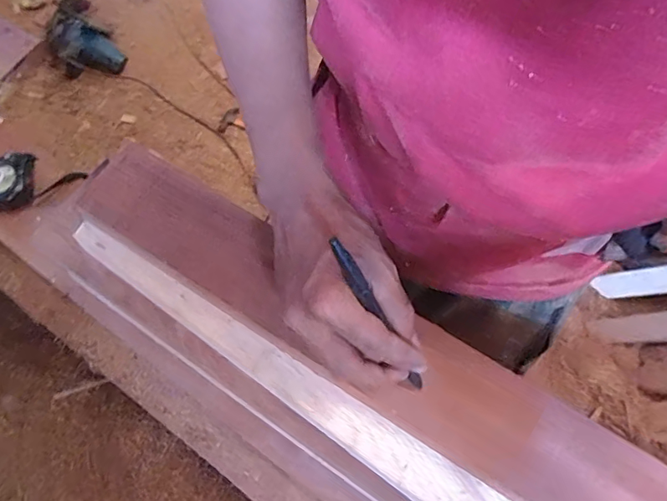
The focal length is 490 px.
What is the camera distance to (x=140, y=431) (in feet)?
2.425

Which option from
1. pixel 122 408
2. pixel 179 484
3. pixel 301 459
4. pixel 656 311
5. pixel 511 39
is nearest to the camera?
pixel 511 39

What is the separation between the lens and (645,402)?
1.262 metres

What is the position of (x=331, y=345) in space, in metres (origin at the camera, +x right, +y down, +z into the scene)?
(-0.002, 0.059, 0.301)

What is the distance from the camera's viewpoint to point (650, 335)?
4.251 feet

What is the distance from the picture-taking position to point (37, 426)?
0.748 meters

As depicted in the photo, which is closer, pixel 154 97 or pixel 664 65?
pixel 664 65

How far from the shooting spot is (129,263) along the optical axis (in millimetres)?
396

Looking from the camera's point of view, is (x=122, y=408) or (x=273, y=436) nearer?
(x=273, y=436)

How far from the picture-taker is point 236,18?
0.331 m

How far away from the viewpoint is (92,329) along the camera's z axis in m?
0.584

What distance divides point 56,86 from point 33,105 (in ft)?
0.363

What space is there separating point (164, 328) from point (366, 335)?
0.710 feet

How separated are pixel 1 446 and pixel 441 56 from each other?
87.6cm

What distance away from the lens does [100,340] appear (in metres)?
0.582

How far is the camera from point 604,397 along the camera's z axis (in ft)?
4.192

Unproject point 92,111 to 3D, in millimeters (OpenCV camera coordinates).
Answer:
(-767, -440, 1473)

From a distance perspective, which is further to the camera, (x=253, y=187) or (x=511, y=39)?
(x=253, y=187)

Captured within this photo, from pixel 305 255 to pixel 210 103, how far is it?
140.9 centimetres

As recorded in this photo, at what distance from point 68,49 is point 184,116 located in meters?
0.408

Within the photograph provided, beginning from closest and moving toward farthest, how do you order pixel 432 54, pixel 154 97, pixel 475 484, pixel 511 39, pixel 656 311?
1. pixel 511 39
2. pixel 432 54
3. pixel 475 484
4. pixel 656 311
5. pixel 154 97

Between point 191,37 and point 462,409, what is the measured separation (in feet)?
5.757

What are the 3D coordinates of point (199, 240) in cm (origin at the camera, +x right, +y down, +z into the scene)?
(-10.9, -0.8, 38.2)
